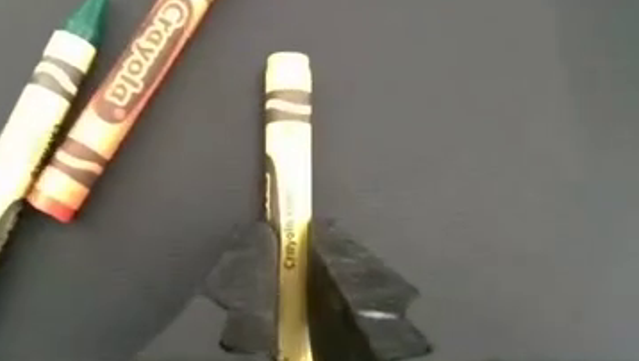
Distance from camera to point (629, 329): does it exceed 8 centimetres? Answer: Yes.
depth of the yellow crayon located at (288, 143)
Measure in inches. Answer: Approximately 4.4 inches.
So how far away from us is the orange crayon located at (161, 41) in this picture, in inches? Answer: It's roughly 4.2 inches from the lens.
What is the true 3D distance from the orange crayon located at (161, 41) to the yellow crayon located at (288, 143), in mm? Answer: Close to 31 millimetres.
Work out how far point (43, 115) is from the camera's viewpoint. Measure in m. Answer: Maybe 0.098 metres.
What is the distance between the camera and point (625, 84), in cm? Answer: Estimated at 13.5 centimetres.
